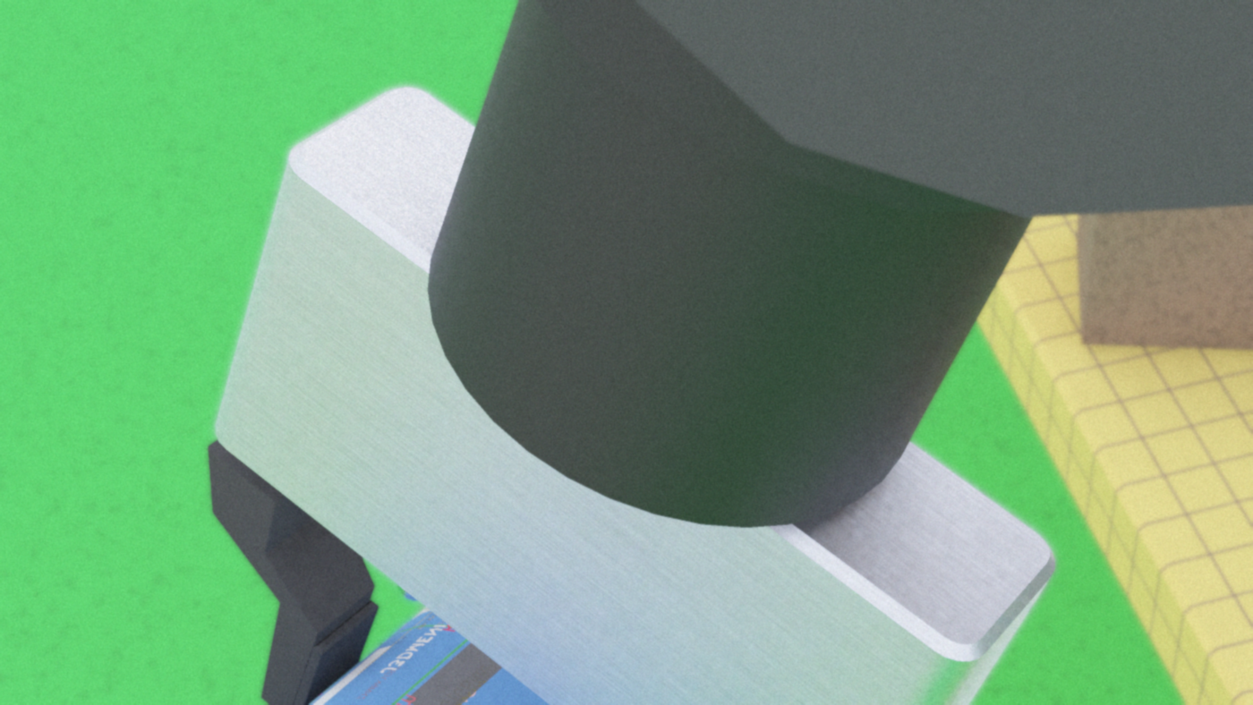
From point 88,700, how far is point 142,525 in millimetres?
146

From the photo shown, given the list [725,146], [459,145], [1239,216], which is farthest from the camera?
[1239,216]

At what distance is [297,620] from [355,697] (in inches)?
0.62

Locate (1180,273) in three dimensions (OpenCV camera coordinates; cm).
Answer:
(14.4, -2.1, 65.1)

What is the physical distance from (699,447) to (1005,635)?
0.170 feet

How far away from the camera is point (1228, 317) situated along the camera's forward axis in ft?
2.167

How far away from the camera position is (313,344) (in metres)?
0.341

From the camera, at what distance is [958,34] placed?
215mm

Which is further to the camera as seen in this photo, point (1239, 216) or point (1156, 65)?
point (1239, 216)

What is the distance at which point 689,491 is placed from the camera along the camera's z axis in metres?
0.294

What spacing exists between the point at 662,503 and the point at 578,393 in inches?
0.69

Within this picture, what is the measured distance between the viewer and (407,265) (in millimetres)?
323

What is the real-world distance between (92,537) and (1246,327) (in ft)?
3.755

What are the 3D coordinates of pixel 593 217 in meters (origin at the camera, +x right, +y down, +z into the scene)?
(-0.004, -0.015, 0.275)

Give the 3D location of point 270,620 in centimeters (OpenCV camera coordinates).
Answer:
(-22.9, 17.3, 161.6)

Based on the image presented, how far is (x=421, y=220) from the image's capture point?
1.070 ft

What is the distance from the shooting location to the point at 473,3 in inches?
81.67

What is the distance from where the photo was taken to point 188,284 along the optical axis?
6.058 ft

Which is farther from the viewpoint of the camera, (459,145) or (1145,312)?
(1145,312)

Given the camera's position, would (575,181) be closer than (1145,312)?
Yes

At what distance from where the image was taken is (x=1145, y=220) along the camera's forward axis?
640 millimetres

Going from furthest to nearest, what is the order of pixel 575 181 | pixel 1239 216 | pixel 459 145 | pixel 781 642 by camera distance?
pixel 1239 216, pixel 459 145, pixel 781 642, pixel 575 181
